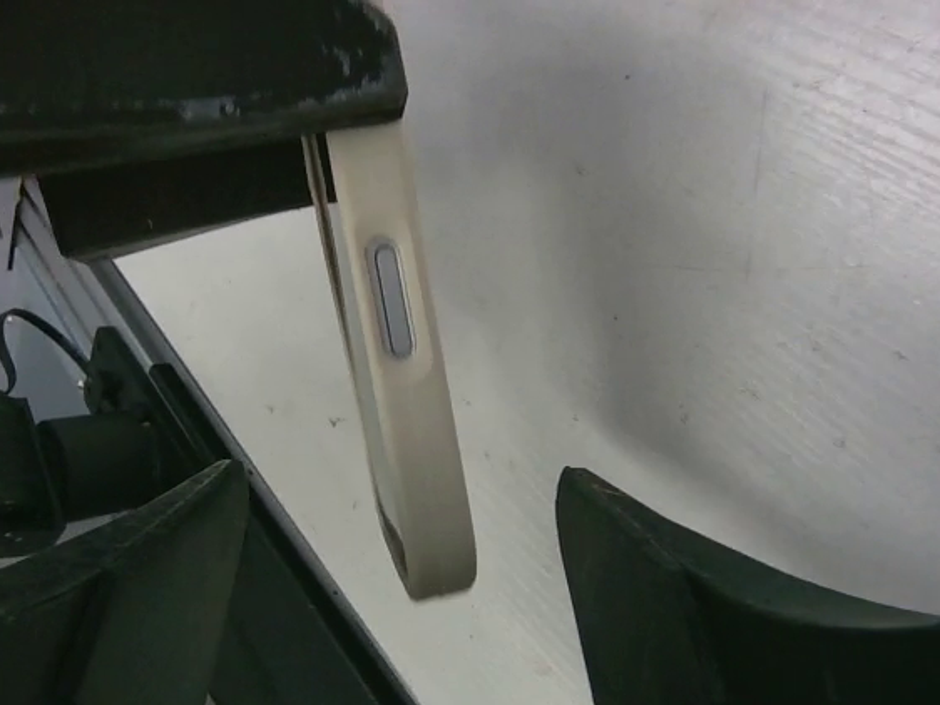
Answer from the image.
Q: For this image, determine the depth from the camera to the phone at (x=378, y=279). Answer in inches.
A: 4.0
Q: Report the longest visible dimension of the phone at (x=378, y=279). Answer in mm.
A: 75
